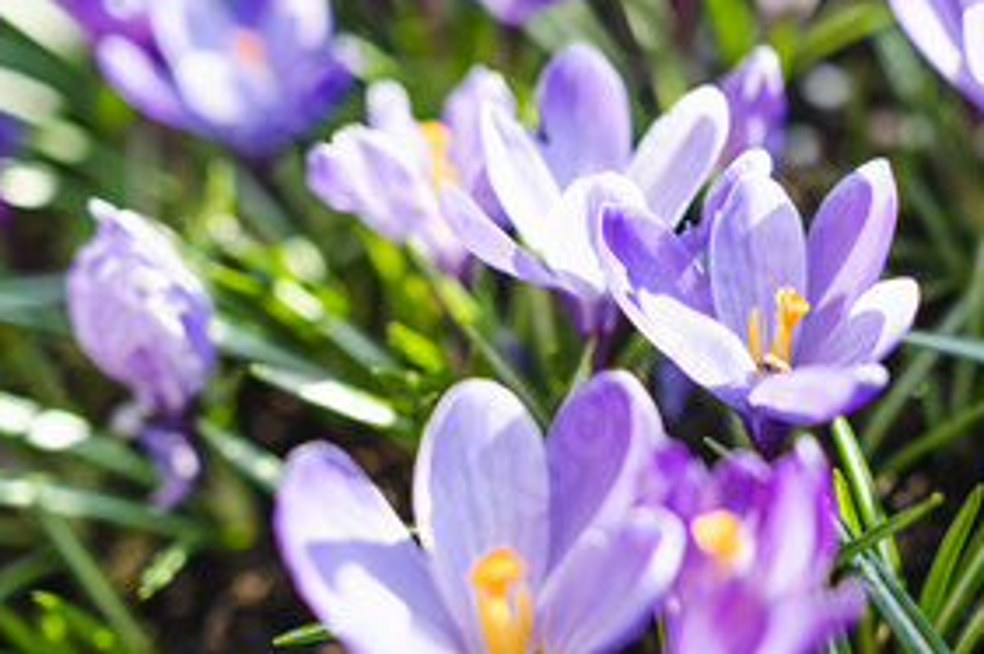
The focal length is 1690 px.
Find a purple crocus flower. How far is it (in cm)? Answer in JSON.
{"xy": [499, 564], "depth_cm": 21.0}
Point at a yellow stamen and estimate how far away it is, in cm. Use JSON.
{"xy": [502, 606], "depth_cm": 20.8}
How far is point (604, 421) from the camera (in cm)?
21.4
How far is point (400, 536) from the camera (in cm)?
21.6
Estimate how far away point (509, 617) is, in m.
0.215
